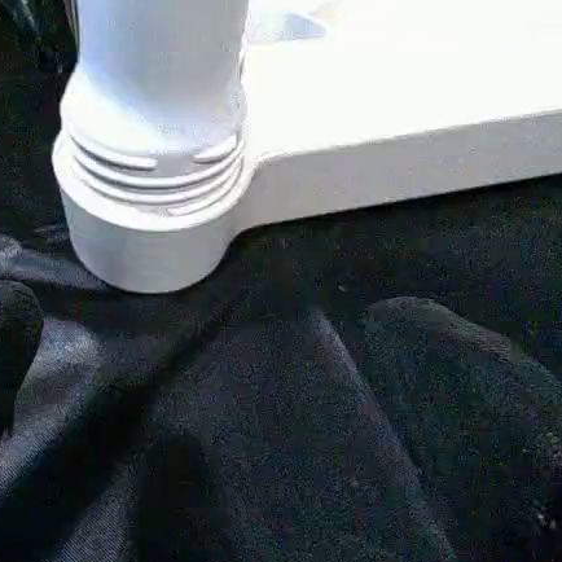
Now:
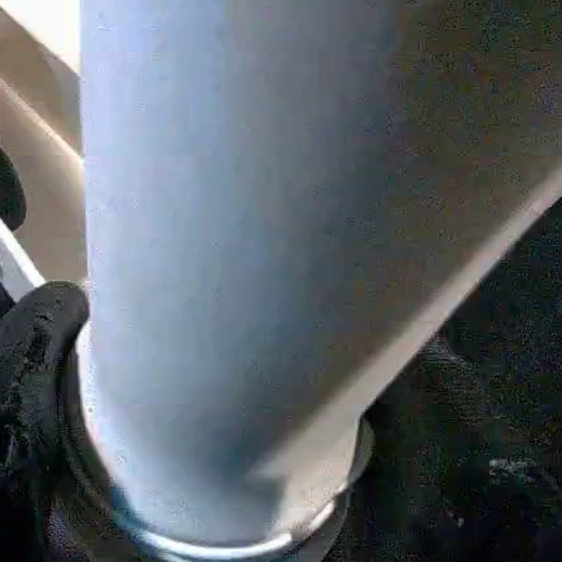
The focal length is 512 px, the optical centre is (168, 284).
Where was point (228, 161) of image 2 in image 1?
out of view
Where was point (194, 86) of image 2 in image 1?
out of view
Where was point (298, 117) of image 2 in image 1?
out of view
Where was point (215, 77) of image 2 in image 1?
out of view
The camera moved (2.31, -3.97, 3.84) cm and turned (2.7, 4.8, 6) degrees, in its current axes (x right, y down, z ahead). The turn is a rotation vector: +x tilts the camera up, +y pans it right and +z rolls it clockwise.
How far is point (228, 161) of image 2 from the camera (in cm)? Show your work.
Same point in image 1: out of view, so can't triangulate
Estimated depth ≈ 4.4 cm
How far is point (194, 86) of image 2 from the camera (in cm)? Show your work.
Same point in image 1: out of view, so can't triangulate
Estimated depth ≈ 4.2 cm
